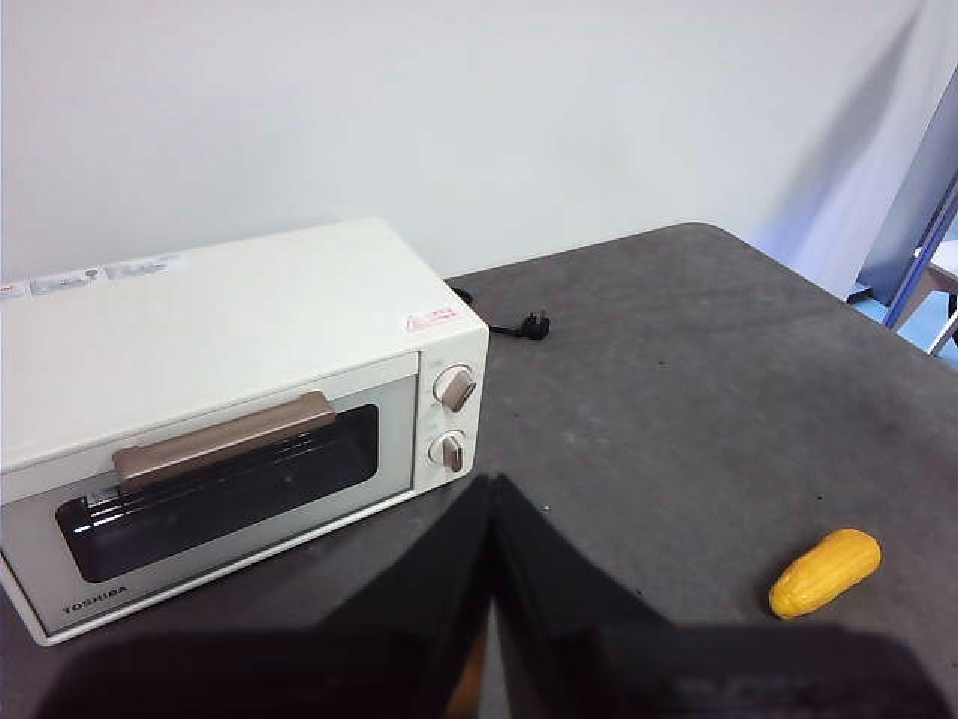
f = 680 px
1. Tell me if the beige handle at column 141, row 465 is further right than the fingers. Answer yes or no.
No.
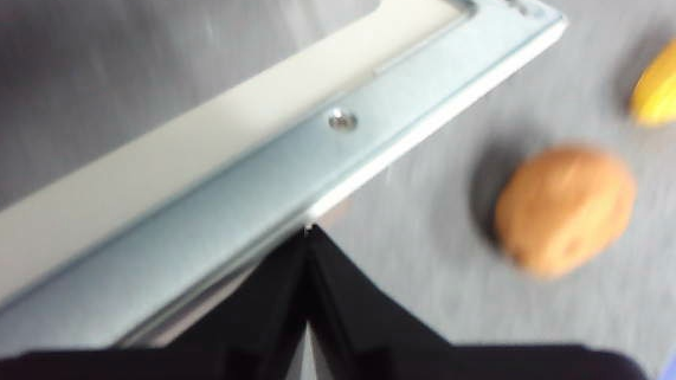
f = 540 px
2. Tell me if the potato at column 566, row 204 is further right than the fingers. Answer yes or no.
Yes.
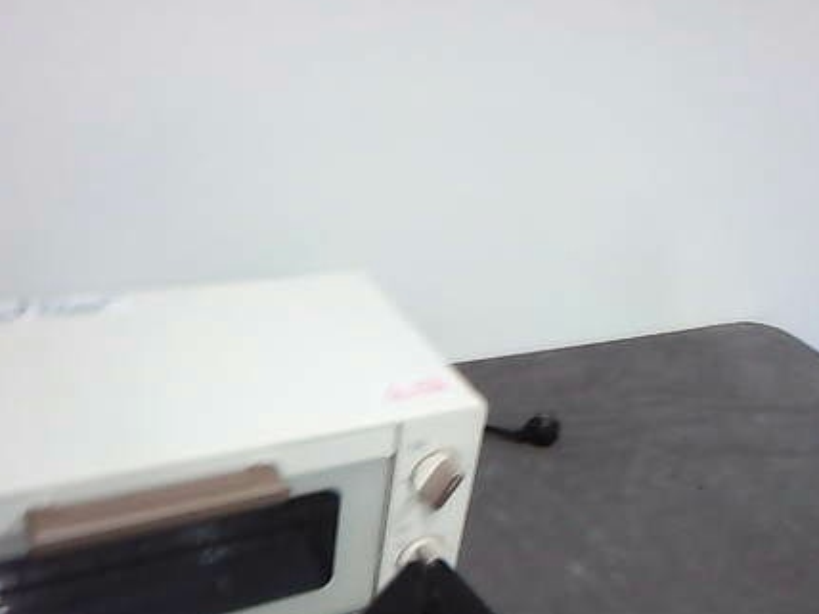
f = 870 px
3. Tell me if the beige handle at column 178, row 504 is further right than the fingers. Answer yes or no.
No.
